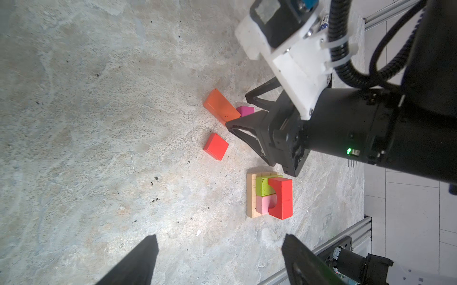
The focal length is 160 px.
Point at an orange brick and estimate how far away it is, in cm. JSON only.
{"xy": [218, 105], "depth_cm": 24.9}
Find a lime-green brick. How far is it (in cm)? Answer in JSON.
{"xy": [264, 190], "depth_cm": 28.2}
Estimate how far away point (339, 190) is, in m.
0.505
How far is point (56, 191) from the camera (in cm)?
16.4
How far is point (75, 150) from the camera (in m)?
0.172
